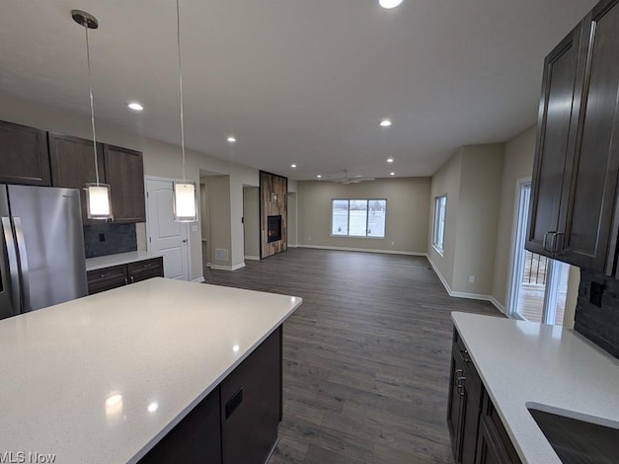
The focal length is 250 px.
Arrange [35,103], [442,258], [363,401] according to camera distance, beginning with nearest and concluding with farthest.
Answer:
[363,401], [35,103], [442,258]

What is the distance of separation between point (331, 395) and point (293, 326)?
1.29 meters

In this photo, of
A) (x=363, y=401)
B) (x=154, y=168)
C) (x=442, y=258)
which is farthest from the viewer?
(x=442, y=258)

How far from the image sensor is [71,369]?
101cm

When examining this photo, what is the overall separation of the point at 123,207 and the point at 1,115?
4.51 ft

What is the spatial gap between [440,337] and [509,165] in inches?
111

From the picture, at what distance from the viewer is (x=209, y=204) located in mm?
6514

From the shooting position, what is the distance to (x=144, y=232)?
13.4ft

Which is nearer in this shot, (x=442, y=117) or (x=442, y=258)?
(x=442, y=117)

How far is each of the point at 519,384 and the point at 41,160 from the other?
407 centimetres

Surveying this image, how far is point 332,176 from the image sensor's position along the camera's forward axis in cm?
831

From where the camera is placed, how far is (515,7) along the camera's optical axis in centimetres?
141

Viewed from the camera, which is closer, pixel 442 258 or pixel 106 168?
pixel 106 168

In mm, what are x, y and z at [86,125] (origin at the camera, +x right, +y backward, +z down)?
(-2884, -3308, -1369)

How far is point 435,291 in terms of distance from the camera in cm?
492

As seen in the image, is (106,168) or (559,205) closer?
(559,205)

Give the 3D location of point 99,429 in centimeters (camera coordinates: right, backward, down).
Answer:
(-62, -74, 58)

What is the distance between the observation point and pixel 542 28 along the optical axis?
157 cm

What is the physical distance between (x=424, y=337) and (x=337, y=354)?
3.91 feet

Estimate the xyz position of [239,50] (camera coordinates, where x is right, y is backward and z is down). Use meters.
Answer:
(-0.51, -1.85, -1.30)

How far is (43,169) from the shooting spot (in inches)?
101

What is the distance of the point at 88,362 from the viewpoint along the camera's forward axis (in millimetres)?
1059

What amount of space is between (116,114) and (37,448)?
3516 millimetres
